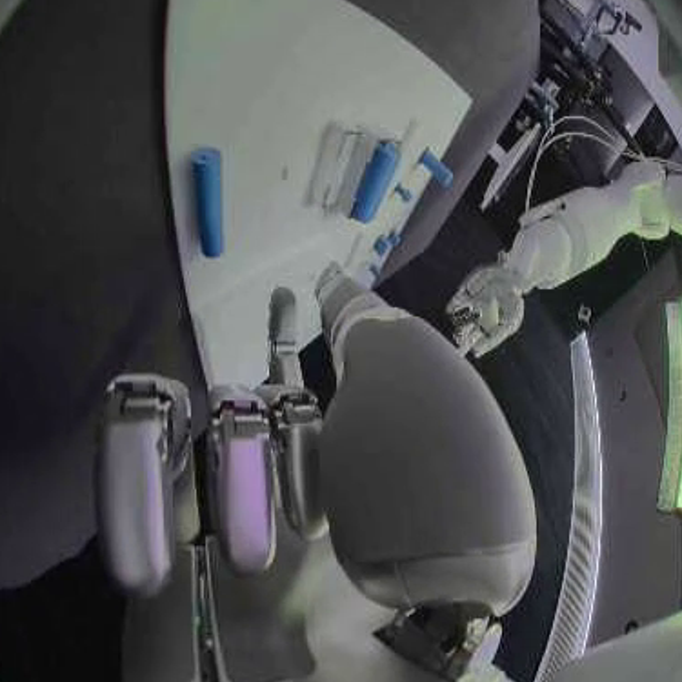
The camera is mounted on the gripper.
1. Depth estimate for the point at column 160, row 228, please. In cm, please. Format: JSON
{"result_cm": 10.5}
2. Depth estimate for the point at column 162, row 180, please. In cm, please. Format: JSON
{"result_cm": 9.0}
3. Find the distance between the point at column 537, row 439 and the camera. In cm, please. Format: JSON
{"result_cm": 123.2}
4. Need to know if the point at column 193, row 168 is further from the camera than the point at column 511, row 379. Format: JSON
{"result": false}
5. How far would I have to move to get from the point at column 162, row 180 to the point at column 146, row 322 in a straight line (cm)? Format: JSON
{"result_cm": 8.1}
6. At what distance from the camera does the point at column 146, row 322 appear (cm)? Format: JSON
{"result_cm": 13.3}
